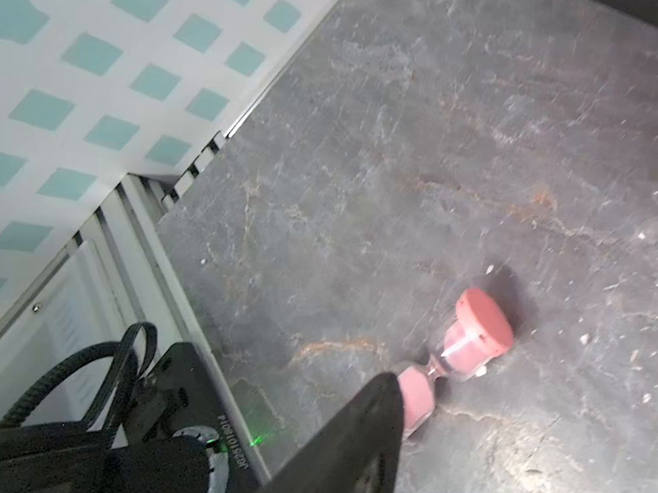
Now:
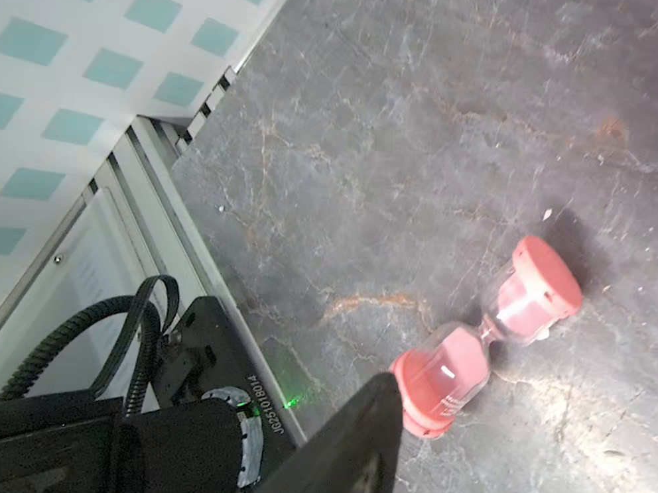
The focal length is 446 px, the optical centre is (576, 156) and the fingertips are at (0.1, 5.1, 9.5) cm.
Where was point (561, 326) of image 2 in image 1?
[496, 364]
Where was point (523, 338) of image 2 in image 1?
[463, 375]
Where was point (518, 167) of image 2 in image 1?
[467, 229]
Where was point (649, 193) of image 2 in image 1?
[570, 252]
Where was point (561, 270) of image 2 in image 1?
[497, 315]
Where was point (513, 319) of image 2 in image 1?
[455, 357]
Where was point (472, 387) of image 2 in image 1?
[419, 418]
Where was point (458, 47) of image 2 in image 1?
[423, 126]
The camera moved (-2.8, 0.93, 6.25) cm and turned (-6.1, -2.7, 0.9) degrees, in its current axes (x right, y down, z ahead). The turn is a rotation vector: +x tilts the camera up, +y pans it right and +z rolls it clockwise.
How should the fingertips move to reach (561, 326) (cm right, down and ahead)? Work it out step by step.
In image 1: (496, 364)
Lens distortion: small
Corrected for the turn = (496, 364) rotated by (6.1, 2.7, -0.9) degrees = (523, 309)
Shift in x = 523 - 561 = -38 px
Pixels from centre = 523 - 576 = -53 px
Depth = (focal length · move right - pixels from centre · move ahead) / shift = (446 · (-2.8) - (-53) · 6.25) / (-38) = (-1248.8 - (-331.25)) / (-38) = -917.55 / (-38) = 24.1 cm
Right of the camera ≈ -0.8 cm
Down from the camera ≈ 8.6 cm
Offset = (right, down, depth) - fingertips = (-0.8, 8.6, 24.1) - (0.1, 5.1, 9.5) = (-0.9, 3.5, 14.6) cm
Is that point where the fingertips would close? no
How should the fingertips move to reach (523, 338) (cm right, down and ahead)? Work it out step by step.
In image 1: (463, 375)
Lens distortion: small
Corrected for the turn = (463, 375) rotated by (6.1, 2.7, -0.9) degrees = (493, 318)
Shift in x = 493 - 523 = -30 px
Pixels from centre = 493 - 576 = -83 px
Depth = (focal length · move right - pixels from centre · move ahead) / shift = (446 · (-2.8) - (-83) · 6.25) / (-30) = (-1248.8 - (-518.75)) / (-30) = -730.05 / (-30) = 24.3 cm
Right of the camera ≈ -2.9 cm
Down from the camera ≈ 9.3 cm
Offset = (right, down, depth) - fingertips = (-2.9, 9.3, 24.3) - (0.1, 5.1, 9.5) = (-3.0, 4.2, 14.8) cm
Is that point where the fingertips would close? no
